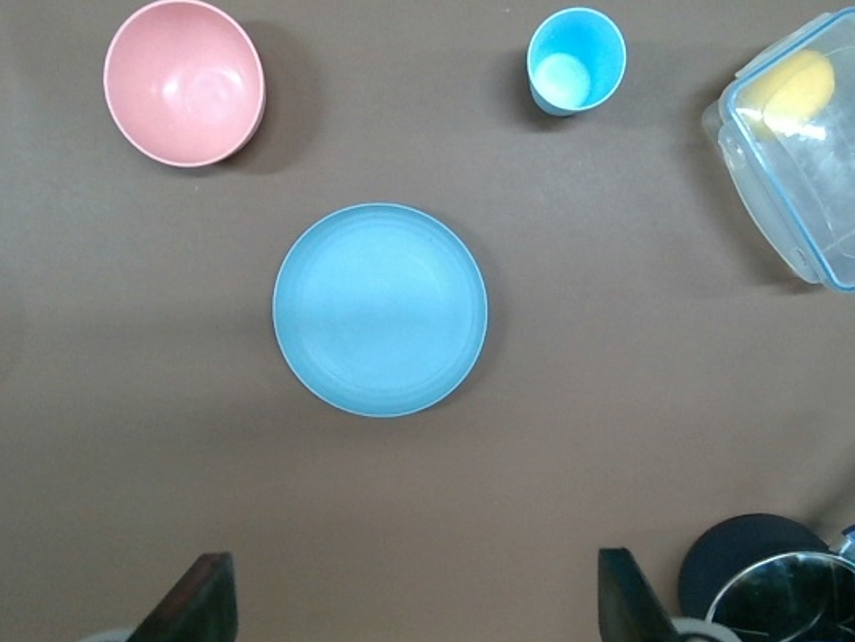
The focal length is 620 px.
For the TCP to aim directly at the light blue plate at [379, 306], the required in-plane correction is 0.062 m left and 0.036 m up.
